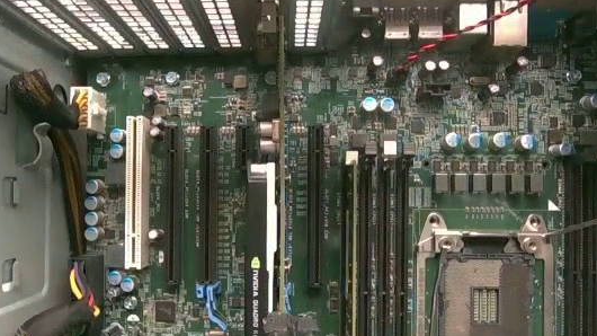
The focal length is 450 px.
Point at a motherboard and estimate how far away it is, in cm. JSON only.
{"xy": [433, 174], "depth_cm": 25.1}
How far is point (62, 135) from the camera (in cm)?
23.5
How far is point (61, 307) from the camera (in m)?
0.20
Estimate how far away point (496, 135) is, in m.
0.24
